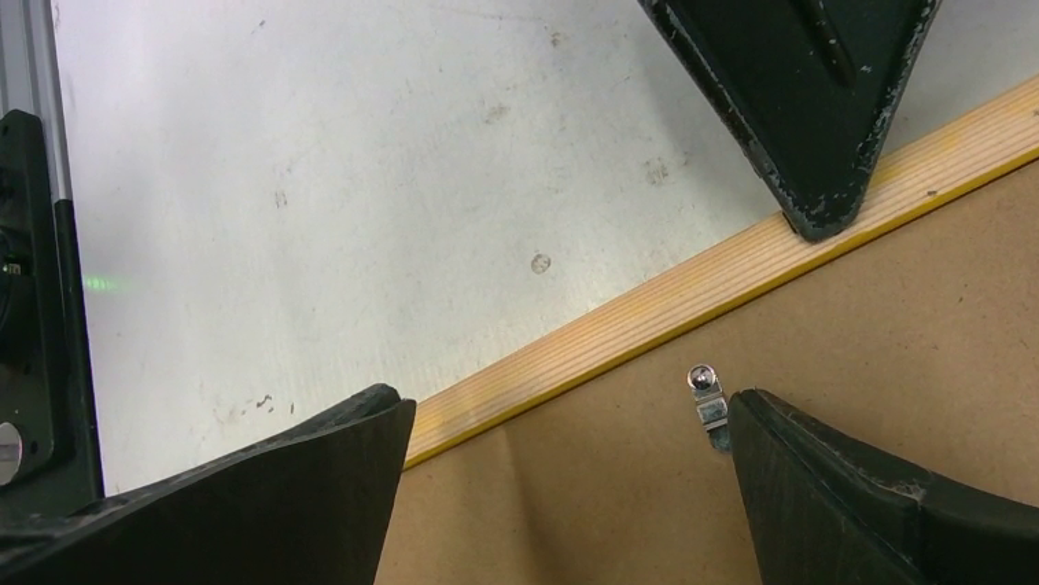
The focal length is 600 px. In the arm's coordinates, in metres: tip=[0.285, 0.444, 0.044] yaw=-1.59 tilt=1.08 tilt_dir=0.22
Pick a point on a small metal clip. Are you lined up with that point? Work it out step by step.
Small metal clip: at (700, 376)
Spot straight below the gripper: (606, 405)
Error right in the image ≈ 0.028 m
Error up in the image ≈ 0.008 m
Image right, in the arm's axes = (cos(yaw), sin(yaw)) = (cos(-1.59), sin(-1.59)) = (-0.019, -1.000)
Image up, in the arm's axes = (-sin(yaw), cos(yaw)) = (1.000, -0.019)
Move = error right × image right + error up × image up = 0.028 × (-0.019, -1.000) + 0.008 × (1.000, -0.019) = (0.007, -0.028) m
Target = tip + move = (0.285, 0.444) + (0.007, -0.028) = (0.292, 0.416) m
Distance to move = √(0.007² + (-0.028)²) = 0.029 m
Lined up (within 0.02 m)? 0.029 ≥ 0.02, so no
